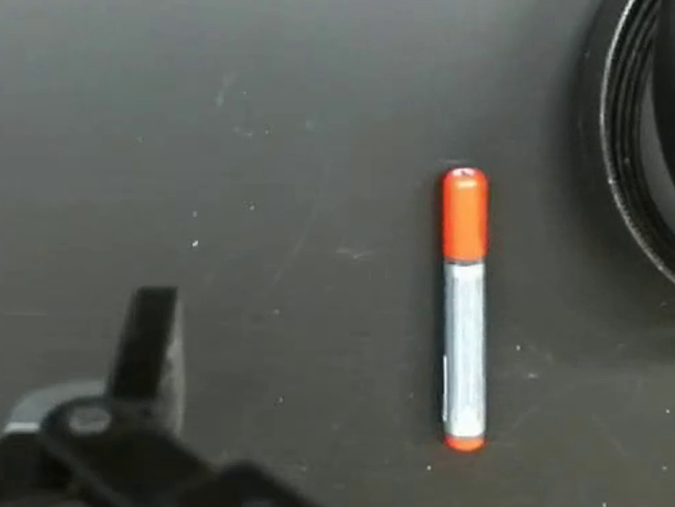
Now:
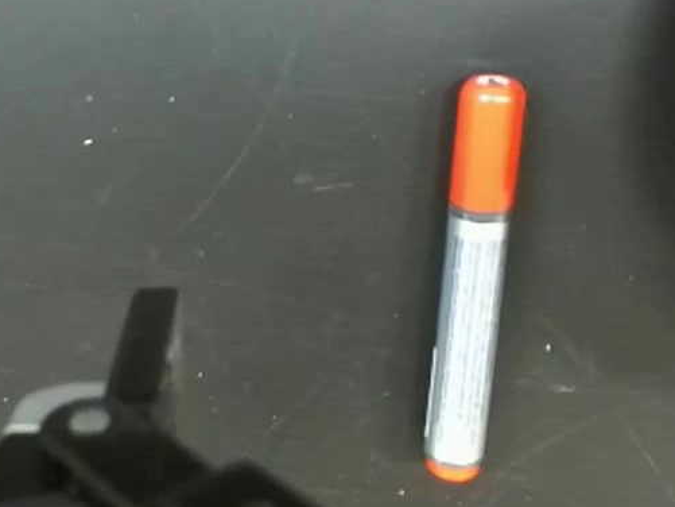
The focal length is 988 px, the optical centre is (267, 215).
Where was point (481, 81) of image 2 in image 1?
[456, 173]
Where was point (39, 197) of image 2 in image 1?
[162, 286]
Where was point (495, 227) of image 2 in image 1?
[477, 267]
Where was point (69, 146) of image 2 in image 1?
[182, 246]
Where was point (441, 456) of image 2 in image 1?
[457, 433]
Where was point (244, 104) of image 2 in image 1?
[300, 205]
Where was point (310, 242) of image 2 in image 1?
[351, 294]
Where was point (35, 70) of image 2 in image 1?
[157, 199]
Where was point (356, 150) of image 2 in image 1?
[377, 227]
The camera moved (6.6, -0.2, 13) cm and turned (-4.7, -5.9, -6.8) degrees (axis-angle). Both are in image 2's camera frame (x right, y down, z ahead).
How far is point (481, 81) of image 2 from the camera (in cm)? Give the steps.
Same point in image 1: (456, 173)
Lens distortion: small
Without the rotation = (456, 173) rotated by (4.7, 5.9, 6.8) degrees = (574, 119)
Parallax in x = 574 − 481 = 93 px
Pixels from centre = 574 − 267 = 307 px
Depth = (focal length × move right − pixels from centre × move ahead) ÷ parallax = (988 × 6.6 − 307 × 13) ÷ 93 = (6520.8 − 3991) ÷ 93 = 2529.8 ÷ 93 = 27.2 cm
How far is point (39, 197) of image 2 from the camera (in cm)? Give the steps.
Same point in image 1: (162, 286)
Lens distortion: small
Without the rotation = (162, 286) rotated by (4.7, 5.9, 6.8) degrees = (261, 198)
Parallax in x = 261 − 39 = 222 px
Pixels from centre = 261 − 267 = -6 px
Depth = (focal length × move right − pixels from centre × move ahead) ÷ parallax = (988 × 6.6 − (-6) × 13) ÷ 222 = (6520.8 − (-78)) ÷ 222 = 6598.8 ÷ 222 = 29.7 cm
